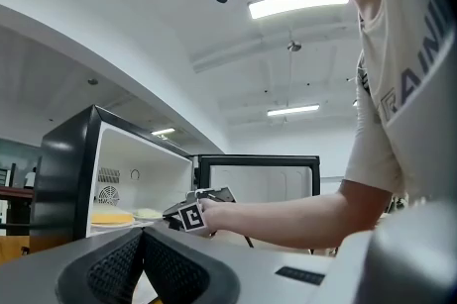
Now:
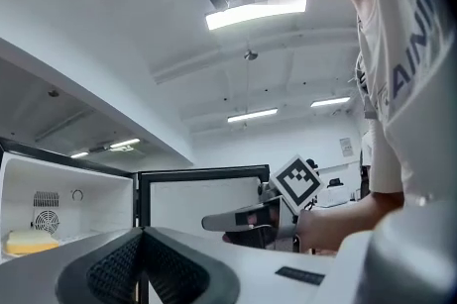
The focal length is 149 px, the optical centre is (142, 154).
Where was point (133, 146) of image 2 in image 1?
[167, 135]
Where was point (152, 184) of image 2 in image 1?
[212, 167]
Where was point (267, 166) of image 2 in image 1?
[317, 157]
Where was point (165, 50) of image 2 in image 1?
[204, 38]
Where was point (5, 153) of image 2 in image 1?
[102, 123]
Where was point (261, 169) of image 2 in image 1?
[312, 160]
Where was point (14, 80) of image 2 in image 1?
[54, 69]
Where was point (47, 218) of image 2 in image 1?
[109, 193]
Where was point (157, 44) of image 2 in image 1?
[196, 32]
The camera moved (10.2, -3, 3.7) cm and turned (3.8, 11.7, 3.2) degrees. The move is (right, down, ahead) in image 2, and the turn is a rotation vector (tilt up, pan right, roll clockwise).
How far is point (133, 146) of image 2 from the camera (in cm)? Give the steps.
Same point in image 1: (167, 135)
Lens distortion: small
Without the rotation = (167, 135) rotated by (-3.8, -11.7, -3.2) degrees = (135, 145)
Shift in x = 135 − 133 = 2 px, too small to triangulate
Depth ≈ 521.1 cm
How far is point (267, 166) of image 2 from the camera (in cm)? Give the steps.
Same point in image 1: (317, 157)
Lens distortion: too large to triangulate
Depth ≈ 37.6 cm
